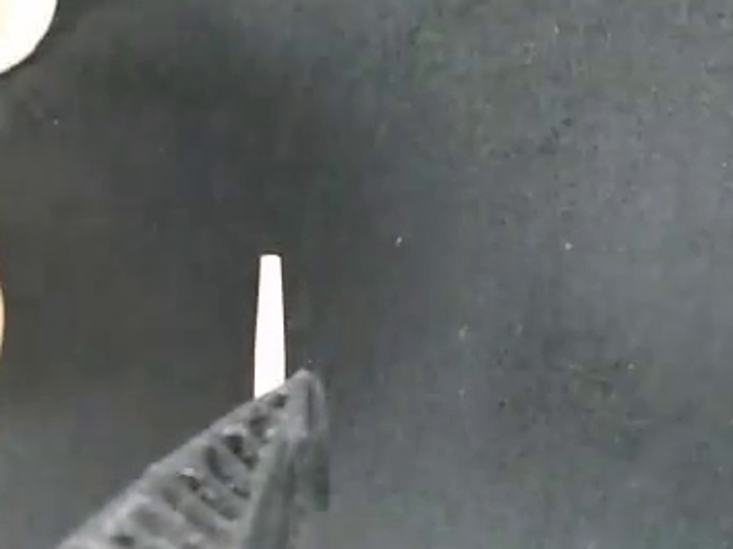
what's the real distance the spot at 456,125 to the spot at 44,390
Roughly 104 mm in a straight line.
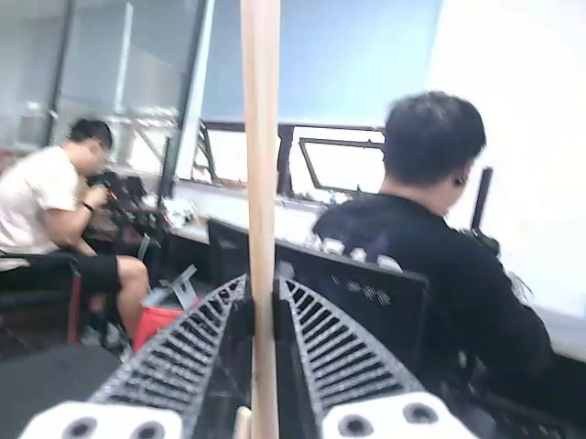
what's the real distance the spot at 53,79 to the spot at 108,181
Roughly 1182 mm in a straight line.
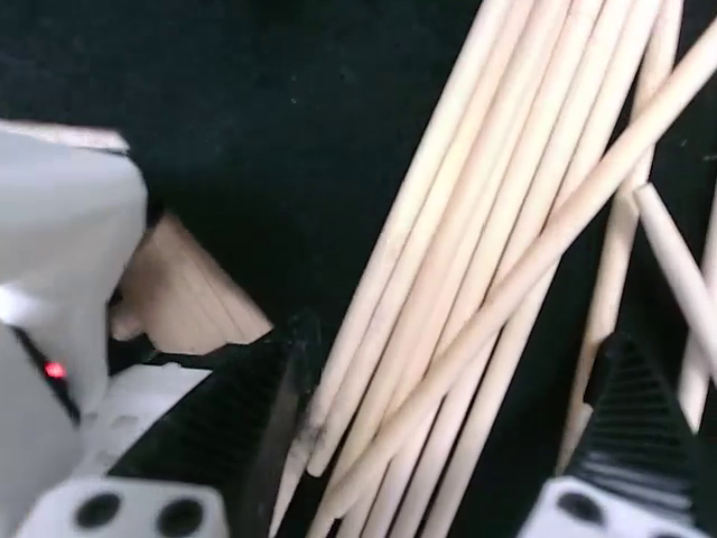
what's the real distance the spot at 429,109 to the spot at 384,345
Roughly 56 mm in a straight line.
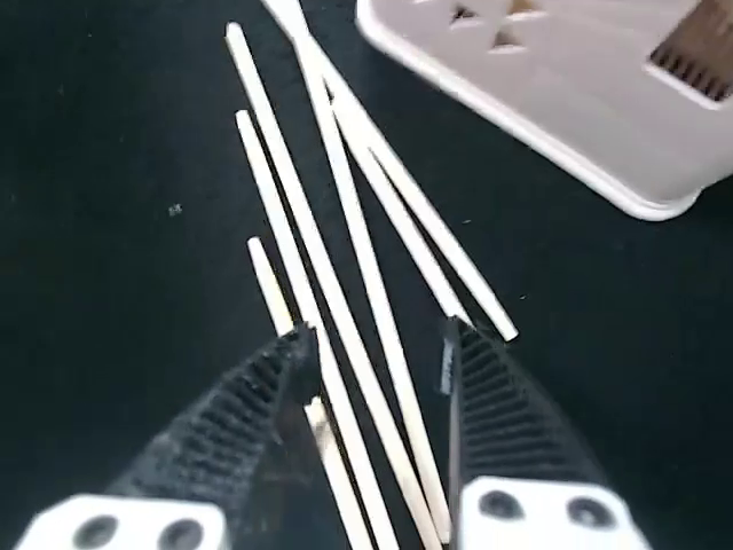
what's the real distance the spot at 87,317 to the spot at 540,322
Roughly 150 mm in a straight line.
